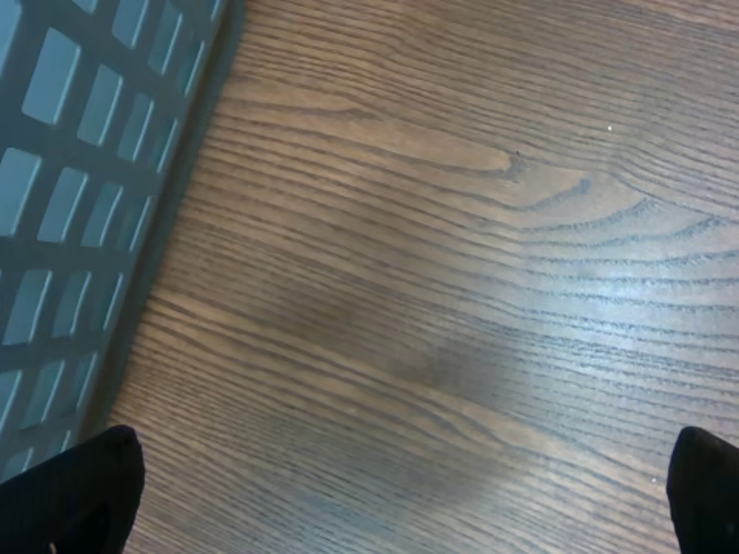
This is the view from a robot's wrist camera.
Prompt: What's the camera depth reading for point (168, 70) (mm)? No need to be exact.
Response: Relative to the camera, point (168, 70) sits at a depth of 207 millimetres.

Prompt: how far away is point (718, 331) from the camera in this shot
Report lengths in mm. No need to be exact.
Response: Looking through the camera, point (718, 331) is about 226 millimetres away.

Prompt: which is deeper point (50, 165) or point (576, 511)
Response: In this photo, of point (50, 165) and point (576, 511), the more distant one is point (576, 511).

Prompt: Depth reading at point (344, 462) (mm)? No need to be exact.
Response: Point (344, 462) appears at a camera distance of 252 millimetres.

